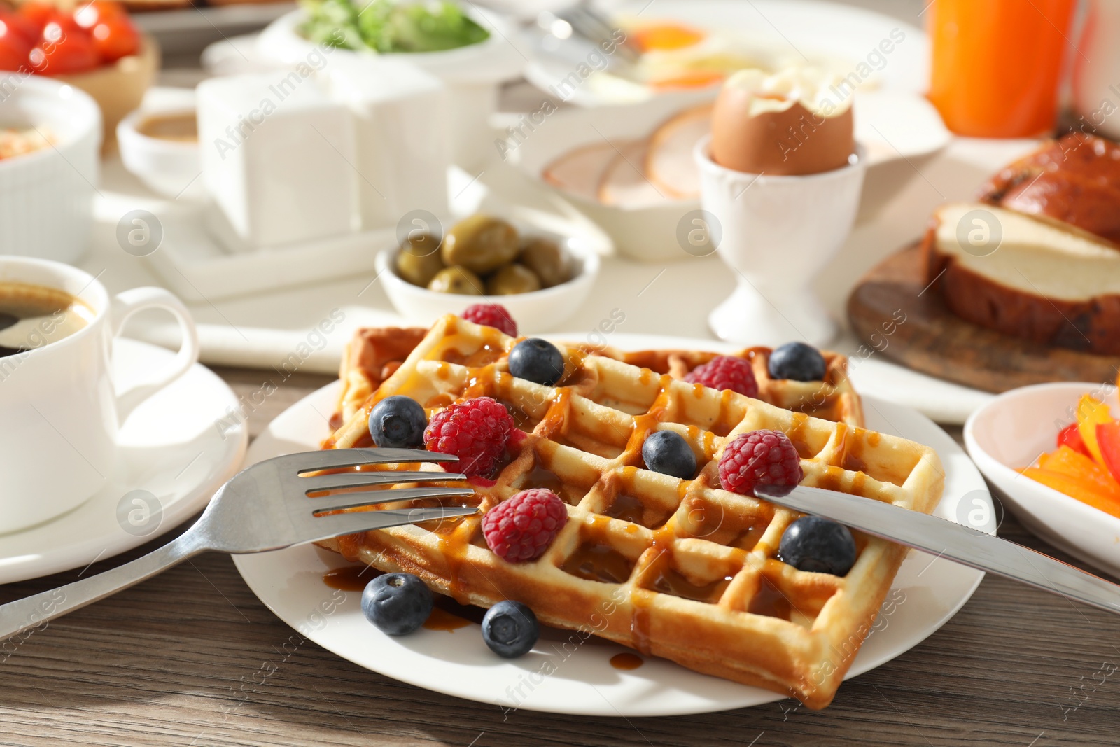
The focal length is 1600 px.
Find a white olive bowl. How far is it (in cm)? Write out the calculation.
Location: (518, 304)
Edges: (390, 296), (589, 289)
Size in the image = √((589 - 390)² + (296 - 289)²) = 199 px
Real size ≈ 8.6 cm
Distance from the camera = focal length × real size / size in the image = 1600 × 8.6 / 199 = 69.1 cm
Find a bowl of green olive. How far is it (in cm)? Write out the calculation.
Location: (490, 271)
Edges: (378, 271), (597, 274)
Size in the image = √((597 - 378)² + (274 - 271)²) = 219 px
Real size ≈ 9.6 cm
Distance from the camera = focal length × real size / size in the image = 1600 × 9.6 / 219 = 70.1 cm
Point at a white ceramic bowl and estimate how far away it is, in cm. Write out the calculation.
Location: (447, 66)
Edges: (261, 33), (496, 91)
Size in the image = √((496 - 261)² + (91 - 33)²) = 242 px
Real size ≈ 12.8 cm
Distance from the camera = focal length × real size / size in the image = 1600 × 12.8 / 242 = 84.6 cm
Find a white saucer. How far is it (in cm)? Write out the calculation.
Location: (591, 666)
Edges: (278, 615), (978, 582)
Size in the image = √((978 - 278)² + (615 - 582)²) = 701 px
Real size ≈ 22.0 cm
Distance from the camera = focal length × real size / size in the image = 1600 × 22.0 / 701 = 50.2 cm
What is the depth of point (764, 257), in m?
0.673
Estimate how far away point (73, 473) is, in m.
0.555
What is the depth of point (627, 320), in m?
0.718
